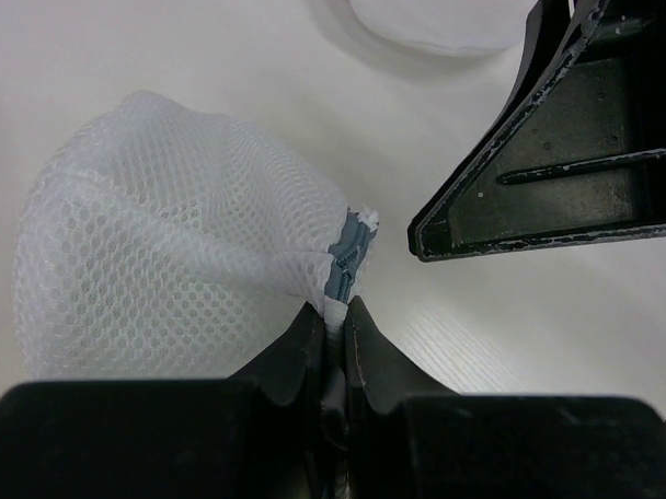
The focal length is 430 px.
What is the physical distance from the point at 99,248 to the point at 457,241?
114 mm

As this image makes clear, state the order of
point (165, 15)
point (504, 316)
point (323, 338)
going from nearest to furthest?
point (323, 338) < point (504, 316) < point (165, 15)

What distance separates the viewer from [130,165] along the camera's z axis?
0.142m

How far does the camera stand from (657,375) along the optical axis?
0.326 meters

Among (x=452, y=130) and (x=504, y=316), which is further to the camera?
(x=452, y=130)

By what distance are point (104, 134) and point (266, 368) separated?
10.9cm

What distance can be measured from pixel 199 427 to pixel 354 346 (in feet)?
0.217

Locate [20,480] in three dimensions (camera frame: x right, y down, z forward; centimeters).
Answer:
(-2.2, 1.6, 3.0)

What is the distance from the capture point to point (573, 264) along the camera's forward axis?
1.131 ft

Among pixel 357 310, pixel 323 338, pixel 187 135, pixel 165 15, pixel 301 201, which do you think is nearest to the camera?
pixel 323 338

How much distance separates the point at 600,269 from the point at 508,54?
0.215 m

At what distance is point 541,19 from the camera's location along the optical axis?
0.573 feet

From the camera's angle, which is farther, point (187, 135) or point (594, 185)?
point (187, 135)

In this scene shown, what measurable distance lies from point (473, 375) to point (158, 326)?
0.241 metres

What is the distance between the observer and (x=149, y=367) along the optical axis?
137mm

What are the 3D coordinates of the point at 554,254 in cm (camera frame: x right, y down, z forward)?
(18.0, 0.4, 34.5)

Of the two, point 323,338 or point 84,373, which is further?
point 84,373

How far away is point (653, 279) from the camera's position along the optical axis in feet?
1.148

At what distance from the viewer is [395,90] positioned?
37.3cm

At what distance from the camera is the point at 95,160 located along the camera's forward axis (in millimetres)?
135

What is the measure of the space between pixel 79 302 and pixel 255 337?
56mm

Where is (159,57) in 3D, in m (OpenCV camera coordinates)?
(-0.144, -0.159, 0.352)

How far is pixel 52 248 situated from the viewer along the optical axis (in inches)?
4.82
